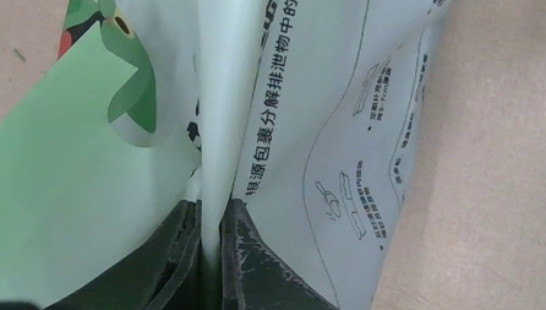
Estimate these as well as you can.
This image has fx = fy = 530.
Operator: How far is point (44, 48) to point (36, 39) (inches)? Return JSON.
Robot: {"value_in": 0.3}
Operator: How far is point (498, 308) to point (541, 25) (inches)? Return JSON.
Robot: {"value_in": 6.2}
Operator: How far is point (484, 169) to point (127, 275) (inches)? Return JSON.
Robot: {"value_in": 9.8}
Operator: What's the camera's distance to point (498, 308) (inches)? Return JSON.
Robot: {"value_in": 12.0}
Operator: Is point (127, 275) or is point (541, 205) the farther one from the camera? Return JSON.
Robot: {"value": "point (541, 205)"}
